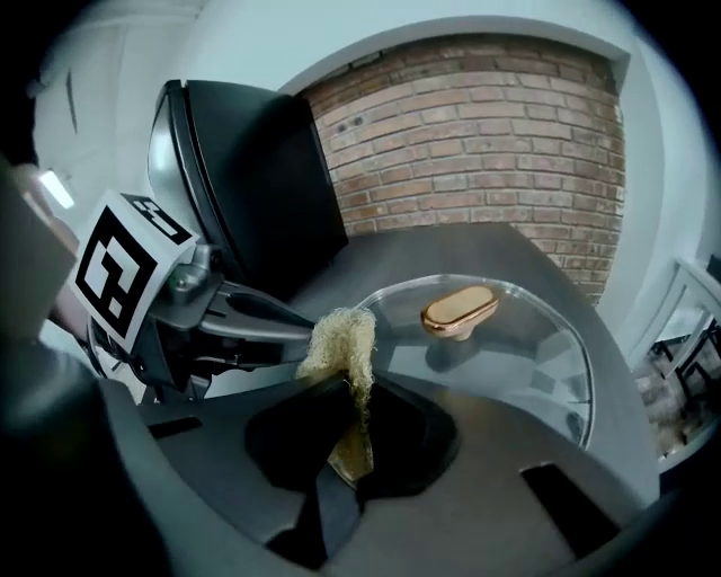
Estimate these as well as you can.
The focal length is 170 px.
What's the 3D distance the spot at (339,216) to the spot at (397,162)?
approximately 31 centimetres

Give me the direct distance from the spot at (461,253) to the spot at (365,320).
approximately 36 centimetres

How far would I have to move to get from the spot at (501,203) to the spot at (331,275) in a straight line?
approximately 63 centimetres

